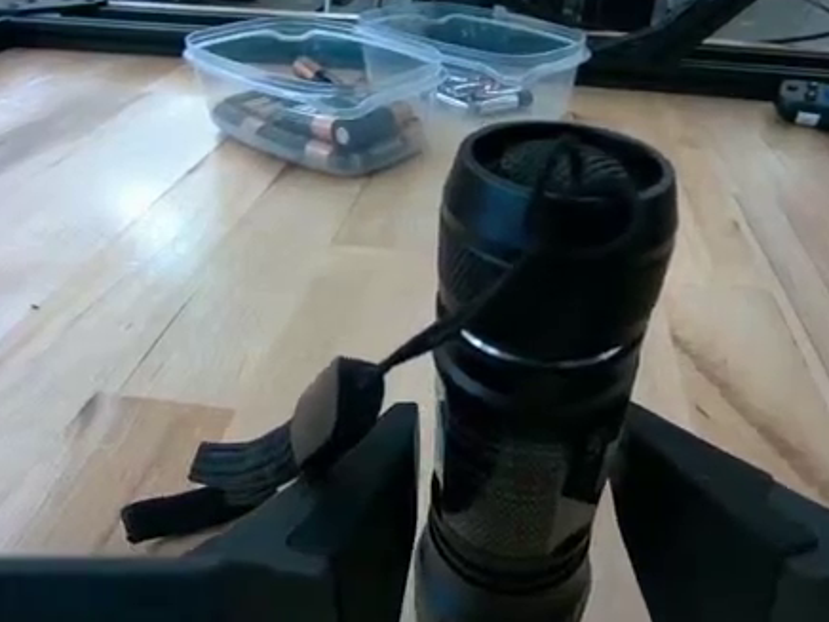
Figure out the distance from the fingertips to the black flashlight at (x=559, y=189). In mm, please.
56 mm.
